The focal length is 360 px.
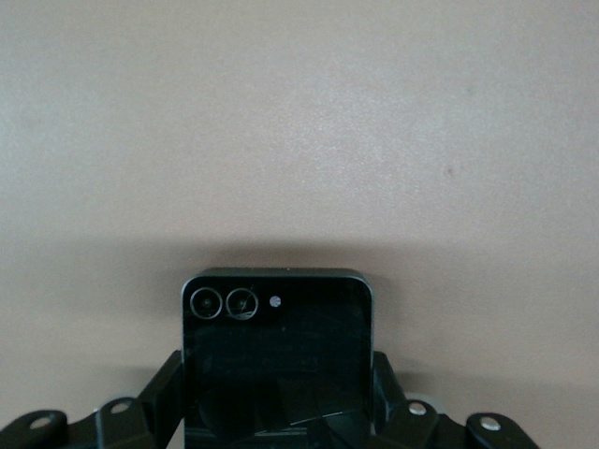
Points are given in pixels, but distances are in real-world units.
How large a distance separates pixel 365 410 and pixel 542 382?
7.3 cm

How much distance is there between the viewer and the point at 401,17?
138 mm

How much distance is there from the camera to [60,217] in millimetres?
151

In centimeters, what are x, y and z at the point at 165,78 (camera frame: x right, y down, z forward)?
(-5.5, -6.1, 14.5)

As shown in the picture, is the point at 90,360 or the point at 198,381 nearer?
the point at 198,381

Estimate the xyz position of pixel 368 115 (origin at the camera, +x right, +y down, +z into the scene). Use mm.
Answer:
(26, -44, 141)

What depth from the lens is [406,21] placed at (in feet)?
0.451

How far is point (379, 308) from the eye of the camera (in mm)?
145

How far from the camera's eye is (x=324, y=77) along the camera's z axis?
14.1 cm

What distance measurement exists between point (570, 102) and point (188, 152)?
14.8 centimetres

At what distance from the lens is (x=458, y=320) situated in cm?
14.3

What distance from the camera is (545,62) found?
13.5cm

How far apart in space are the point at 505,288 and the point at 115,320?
0.525 feet

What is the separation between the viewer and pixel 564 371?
5.55 inches

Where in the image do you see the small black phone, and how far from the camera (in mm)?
[277, 360], 133 mm

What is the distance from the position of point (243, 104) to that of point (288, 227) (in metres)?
0.052
